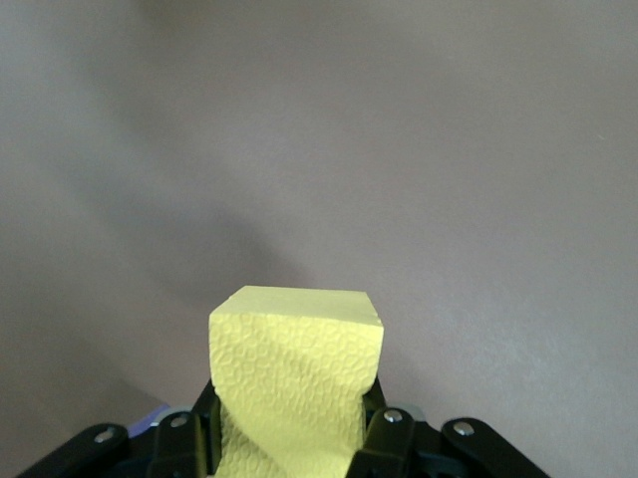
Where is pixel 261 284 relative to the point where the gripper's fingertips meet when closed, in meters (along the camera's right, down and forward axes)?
(-0.038, -0.024, 0.150)

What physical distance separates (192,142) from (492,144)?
25.0 centimetres

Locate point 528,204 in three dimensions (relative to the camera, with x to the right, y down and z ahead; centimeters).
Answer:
(16.5, -2.9, 30.5)

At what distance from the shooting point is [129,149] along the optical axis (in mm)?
334

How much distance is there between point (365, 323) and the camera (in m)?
0.135

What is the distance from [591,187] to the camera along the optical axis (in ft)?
0.992

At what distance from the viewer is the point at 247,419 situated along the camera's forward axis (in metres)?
0.137

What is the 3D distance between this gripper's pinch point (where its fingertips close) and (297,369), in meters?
0.031

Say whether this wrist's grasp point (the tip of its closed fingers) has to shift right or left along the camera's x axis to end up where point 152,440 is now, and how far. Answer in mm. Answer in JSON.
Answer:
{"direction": "left", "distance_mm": 39}

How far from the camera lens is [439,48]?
1.054 ft

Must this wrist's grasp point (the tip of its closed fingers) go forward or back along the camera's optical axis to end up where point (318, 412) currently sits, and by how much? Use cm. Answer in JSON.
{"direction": "back", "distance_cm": 2.7}

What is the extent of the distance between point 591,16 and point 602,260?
0.201 m

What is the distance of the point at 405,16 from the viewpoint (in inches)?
12.84

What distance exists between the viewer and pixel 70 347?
322 mm

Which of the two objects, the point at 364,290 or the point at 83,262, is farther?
the point at 83,262

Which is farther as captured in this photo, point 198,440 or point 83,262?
point 83,262

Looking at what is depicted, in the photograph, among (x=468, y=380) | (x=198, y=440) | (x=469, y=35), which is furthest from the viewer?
(x=469, y=35)

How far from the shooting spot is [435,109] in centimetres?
31.7

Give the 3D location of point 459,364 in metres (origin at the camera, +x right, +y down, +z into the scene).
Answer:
(0.107, 0.096, 0.297)

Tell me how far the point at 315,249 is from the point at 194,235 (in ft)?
0.334

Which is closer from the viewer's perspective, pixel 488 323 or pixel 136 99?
pixel 488 323

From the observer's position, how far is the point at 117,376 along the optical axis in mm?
316

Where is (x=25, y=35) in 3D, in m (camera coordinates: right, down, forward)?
(-0.272, -0.189, 0.352)

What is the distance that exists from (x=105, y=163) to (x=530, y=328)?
0.378 meters

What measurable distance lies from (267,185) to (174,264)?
101 millimetres

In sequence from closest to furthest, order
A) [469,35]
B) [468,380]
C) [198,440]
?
[198,440]
[468,380]
[469,35]

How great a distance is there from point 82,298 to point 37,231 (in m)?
0.073
